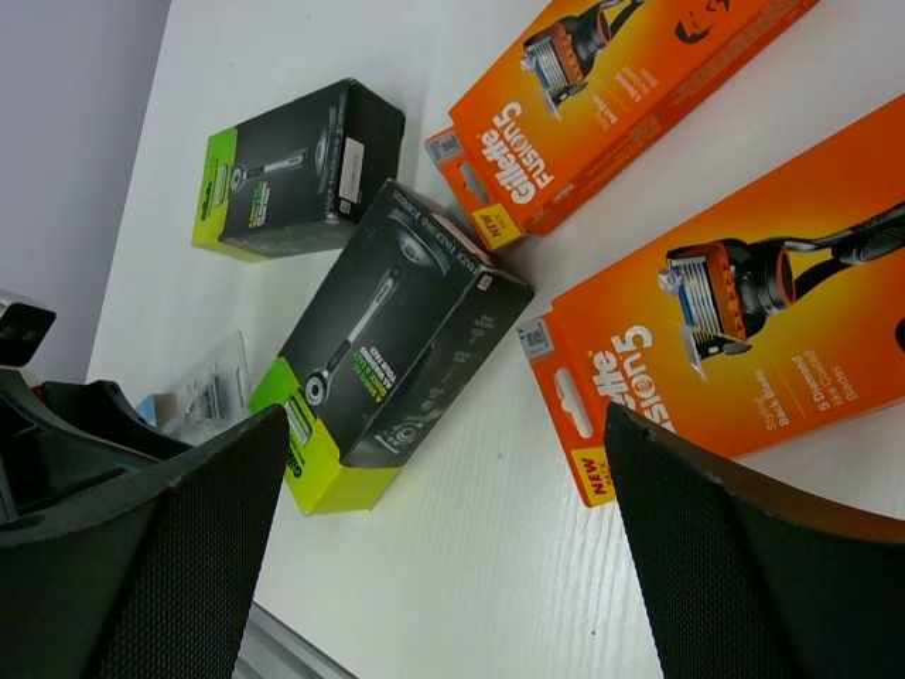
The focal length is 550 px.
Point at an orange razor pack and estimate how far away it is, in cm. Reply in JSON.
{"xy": [752, 333], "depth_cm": 22.0}
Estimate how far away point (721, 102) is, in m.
0.264
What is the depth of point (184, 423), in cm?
49.3
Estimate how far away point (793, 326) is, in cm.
21.2
